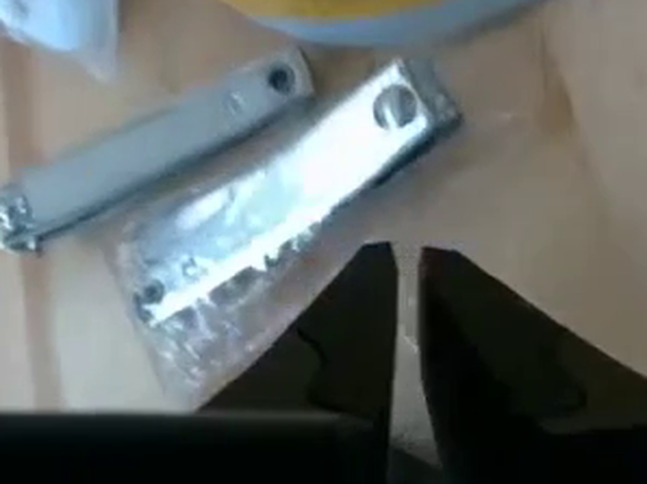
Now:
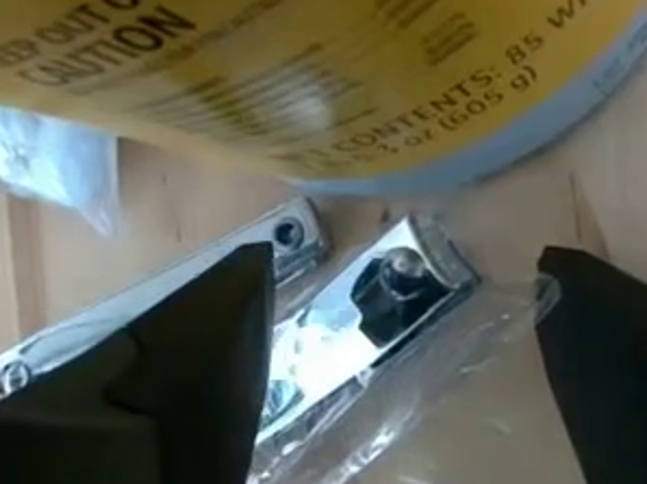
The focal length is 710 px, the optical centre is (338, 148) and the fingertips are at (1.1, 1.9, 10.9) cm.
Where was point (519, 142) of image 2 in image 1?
out of view
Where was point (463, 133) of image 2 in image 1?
out of view
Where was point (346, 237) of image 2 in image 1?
[334, 84]
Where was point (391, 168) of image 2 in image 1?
[385, 9]
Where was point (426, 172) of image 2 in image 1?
[413, 18]
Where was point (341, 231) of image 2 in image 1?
[329, 79]
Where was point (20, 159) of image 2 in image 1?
[18, 5]
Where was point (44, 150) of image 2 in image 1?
out of view
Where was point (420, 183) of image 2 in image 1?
[405, 32]
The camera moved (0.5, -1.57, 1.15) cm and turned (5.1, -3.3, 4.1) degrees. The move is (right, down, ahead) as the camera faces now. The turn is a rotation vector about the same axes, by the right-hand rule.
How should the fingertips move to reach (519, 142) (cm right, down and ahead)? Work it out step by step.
Match in image 1: out of view, so can't triangulate
Depth by eye ≈ 10.3 cm
Right of the camera = (x − centre x) × depth ÷ focal length = (519 − 338) × 10.3 ÷ 710 = 2.6 cm
Down from the camera = (y − centre y) × depth ÷ focal length = (142 − 148) × 10.3 ÷ 710 = -0.1 cm
Offset = (right, down, depth) − fingertips = (2.6, -0.1, 10.3) − (1.1, 1.9, 10.9) = (1.5, -2.0, -0.6) cm
If I closed now, would that point be between the fingertips? no
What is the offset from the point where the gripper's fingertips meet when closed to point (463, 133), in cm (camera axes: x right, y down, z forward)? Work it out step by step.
Match in image 1: out of view, so can't triangulate
Depth by eye ≈ 9.2 cm
Right of the camera = (x − centre x) × depth ÷ focal length = (463 − 338) × 9.2 ÷ 710 = 1.6 cm
Down from the camera = (y − centre y) × depth ÷ focal length = (133 − 148) × 9.2 ÷ 710 = -0.2 cm
Offset = (right, down, depth) − fingertips = (1.6, -0.2, 9.2) − (1.1, 1.9, 10.9) = (0.5, -2.1, -1.7) cm
If I closed now, would that point be between the fingertips? no
